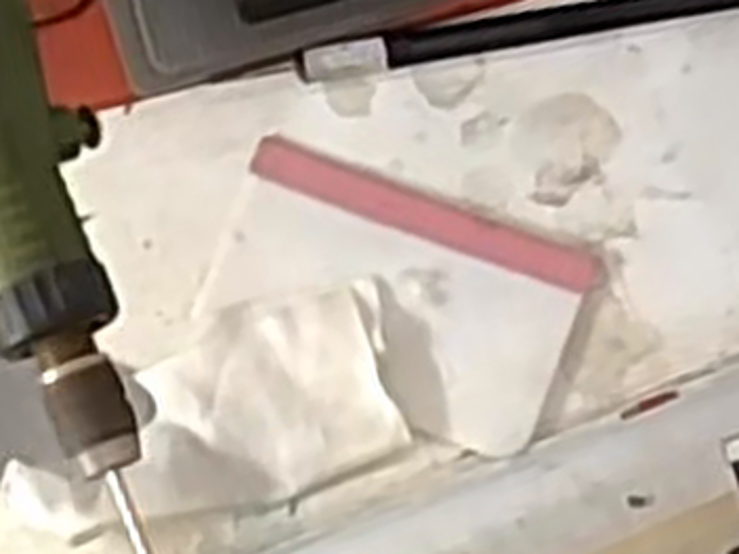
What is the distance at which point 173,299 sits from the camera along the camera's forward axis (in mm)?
373

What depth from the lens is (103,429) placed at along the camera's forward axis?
0.663ft

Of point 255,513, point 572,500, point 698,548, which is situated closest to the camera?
point 698,548

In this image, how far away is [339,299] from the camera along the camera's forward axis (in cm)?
37.0

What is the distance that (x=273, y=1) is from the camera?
370 mm

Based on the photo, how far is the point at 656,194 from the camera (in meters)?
0.380

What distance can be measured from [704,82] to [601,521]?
0.471 feet

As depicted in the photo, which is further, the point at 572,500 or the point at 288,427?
the point at 288,427

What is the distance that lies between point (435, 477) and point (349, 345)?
0.112 ft

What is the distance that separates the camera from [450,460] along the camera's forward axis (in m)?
0.365

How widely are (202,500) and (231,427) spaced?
18 mm

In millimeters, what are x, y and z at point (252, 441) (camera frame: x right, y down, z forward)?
(-25, 36, 363)

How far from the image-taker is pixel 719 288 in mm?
375

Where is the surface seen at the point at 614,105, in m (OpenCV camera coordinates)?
(0.057, -0.040, 0.387)

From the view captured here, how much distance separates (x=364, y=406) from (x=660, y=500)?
9.5 cm

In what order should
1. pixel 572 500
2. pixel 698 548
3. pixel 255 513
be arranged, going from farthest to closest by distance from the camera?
pixel 255 513 → pixel 572 500 → pixel 698 548

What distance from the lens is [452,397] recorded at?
0.366 meters

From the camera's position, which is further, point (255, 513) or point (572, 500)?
point (255, 513)

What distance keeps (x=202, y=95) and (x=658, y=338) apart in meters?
0.117

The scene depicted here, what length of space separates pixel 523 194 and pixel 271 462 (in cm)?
8.3

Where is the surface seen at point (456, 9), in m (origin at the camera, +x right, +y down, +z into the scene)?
(0.020, -0.062, 0.386)

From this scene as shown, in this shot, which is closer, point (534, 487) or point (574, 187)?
point (534, 487)

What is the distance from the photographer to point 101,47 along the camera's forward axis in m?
0.385
